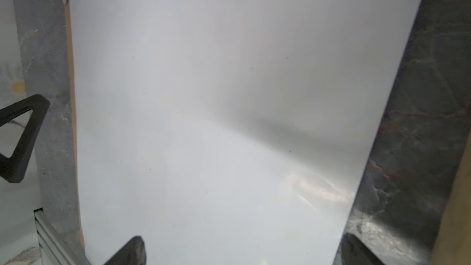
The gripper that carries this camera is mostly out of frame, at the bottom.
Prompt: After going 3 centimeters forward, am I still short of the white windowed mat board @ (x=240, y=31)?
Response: Yes

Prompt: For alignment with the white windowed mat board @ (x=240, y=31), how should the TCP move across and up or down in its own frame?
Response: 0.1 centimeters right, 7.1 centimeters up

